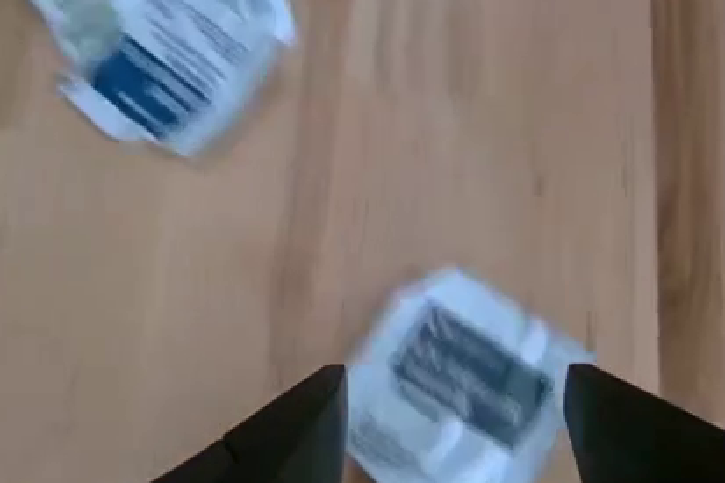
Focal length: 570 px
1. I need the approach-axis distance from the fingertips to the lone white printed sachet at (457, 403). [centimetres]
2.8 cm
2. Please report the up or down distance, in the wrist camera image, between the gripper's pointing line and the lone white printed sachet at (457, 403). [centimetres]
Down 2.2 cm
